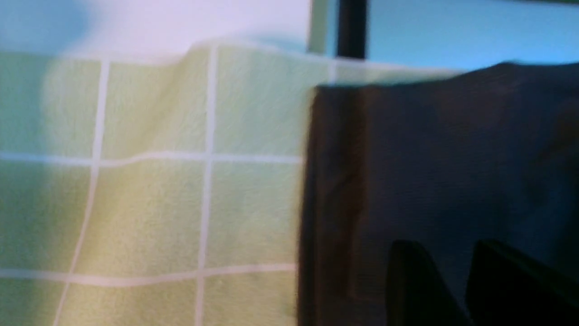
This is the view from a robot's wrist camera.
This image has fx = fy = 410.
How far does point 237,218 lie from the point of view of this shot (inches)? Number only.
5.3
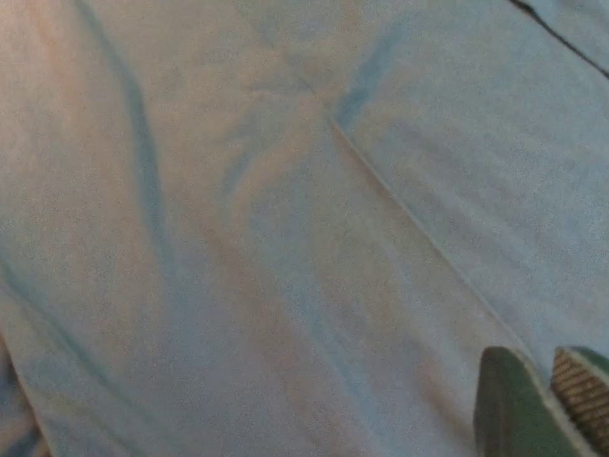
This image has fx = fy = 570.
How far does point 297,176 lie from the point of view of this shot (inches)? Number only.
10.9
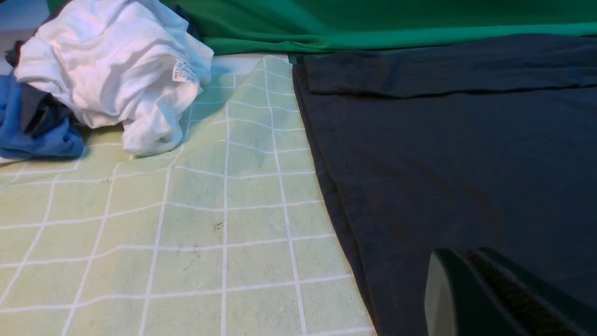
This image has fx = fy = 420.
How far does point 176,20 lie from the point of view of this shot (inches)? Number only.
20.2
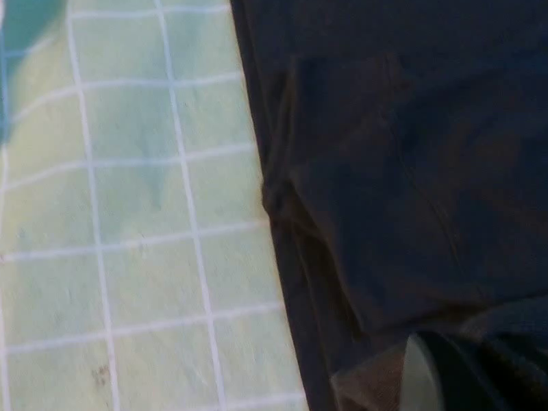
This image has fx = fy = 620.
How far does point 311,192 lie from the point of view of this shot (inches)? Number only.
11.7
